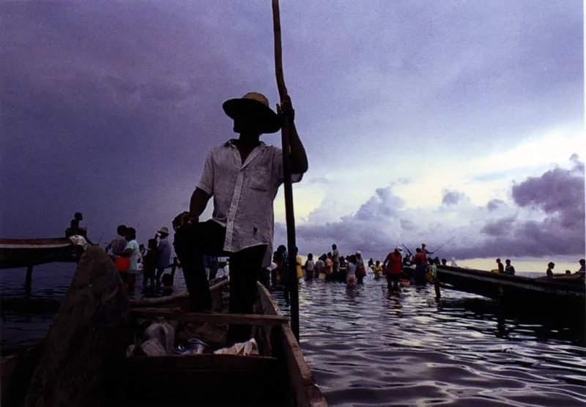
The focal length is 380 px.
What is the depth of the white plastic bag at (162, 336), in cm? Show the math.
Endpoints: (166, 322), (166, 353)
True size ≈ 25.7 cm
Size in the image = 353 - 322 = 31 px
Depth = focal length * true size / size in the image = 380 * 25.7 / 31 = 315.0 cm
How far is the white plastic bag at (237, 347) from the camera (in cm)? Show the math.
Endpoints: (213, 352), (258, 347)
True size ≈ 32.0 cm
Size in the image = sqrt((258 - 213)^2 + (352 - 347)^2) = 45 px
Depth = focal length * true size / size in the image = 380 * 32.0 / 45 = 270.2 cm
